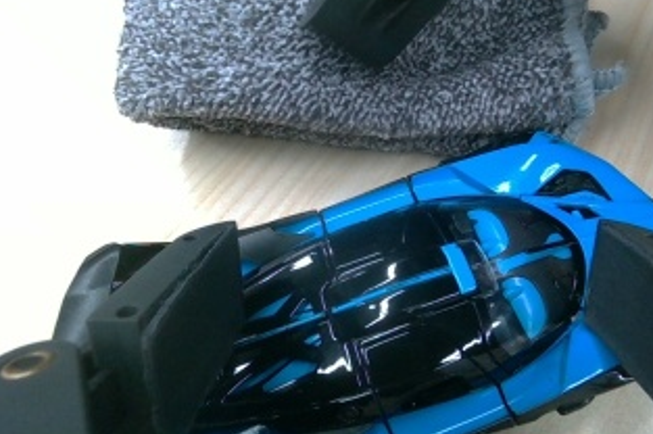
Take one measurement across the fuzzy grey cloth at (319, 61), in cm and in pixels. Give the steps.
Actual size: about 13.4 cm
Edge pixels: (119, 61), (589, 61)
Size in the image = 589 - 119 = 470 px
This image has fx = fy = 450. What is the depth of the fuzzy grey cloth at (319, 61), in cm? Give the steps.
Depth = focal length * actual size / size in the image = 450 * 13.4 / 470 = 12.8 cm
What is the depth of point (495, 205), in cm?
11.2
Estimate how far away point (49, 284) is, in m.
0.139
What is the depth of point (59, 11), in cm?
19.7
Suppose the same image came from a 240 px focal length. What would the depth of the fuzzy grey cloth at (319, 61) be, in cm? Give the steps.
Depth = focal length * actual size / size in the image = 240 * 13.4 / 470 = 6.8 cm
